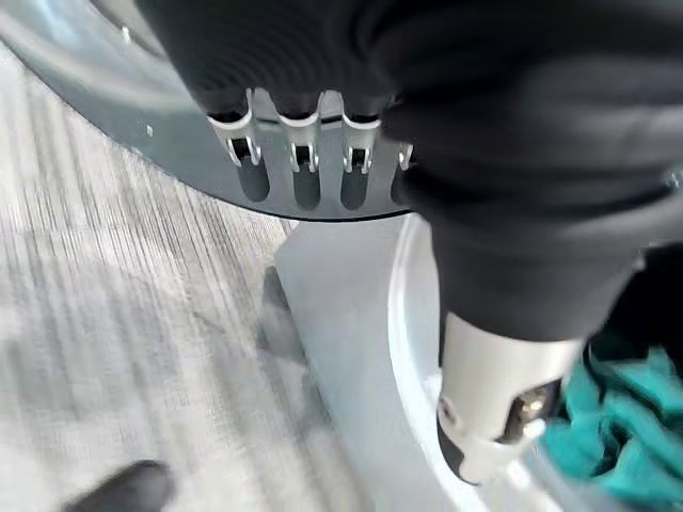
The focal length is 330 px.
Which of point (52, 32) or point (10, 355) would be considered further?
point (10, 355)

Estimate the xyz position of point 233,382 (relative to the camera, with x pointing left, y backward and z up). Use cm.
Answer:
(14.8, -42.7, -13.8)

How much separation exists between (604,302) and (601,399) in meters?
0.247

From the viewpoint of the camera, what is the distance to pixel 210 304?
452mm

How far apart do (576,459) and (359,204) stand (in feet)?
0.816

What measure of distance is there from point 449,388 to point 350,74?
0.245ft

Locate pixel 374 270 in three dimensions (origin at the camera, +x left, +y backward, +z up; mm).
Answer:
(-26, -335, 5)

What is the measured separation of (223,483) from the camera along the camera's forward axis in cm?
38.3

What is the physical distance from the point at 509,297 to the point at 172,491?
0.436 meters

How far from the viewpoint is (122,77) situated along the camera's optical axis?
205 mm

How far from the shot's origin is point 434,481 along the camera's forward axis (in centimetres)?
31.9

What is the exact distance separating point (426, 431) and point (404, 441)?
0.121ft

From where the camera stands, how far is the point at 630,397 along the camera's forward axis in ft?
0.778

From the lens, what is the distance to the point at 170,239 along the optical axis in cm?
46.2

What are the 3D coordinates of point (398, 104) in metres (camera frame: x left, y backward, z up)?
(-0.010, -0.065, 0.033)

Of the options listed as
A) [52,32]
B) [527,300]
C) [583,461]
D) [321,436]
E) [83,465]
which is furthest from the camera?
[321,436]

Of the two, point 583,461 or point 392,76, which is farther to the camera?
point 583,461

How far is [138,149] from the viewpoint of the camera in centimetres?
23.4

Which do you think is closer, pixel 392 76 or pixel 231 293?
pixel 392 76

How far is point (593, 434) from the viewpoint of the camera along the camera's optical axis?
24.4 cm

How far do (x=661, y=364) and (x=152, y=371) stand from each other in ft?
1.570

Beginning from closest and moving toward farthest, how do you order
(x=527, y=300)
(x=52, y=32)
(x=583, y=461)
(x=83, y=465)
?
(x=527, y=300)
(x=52, y=32)
(x=583, y=461)
(x=83, y=465)

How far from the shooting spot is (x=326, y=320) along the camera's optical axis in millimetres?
427
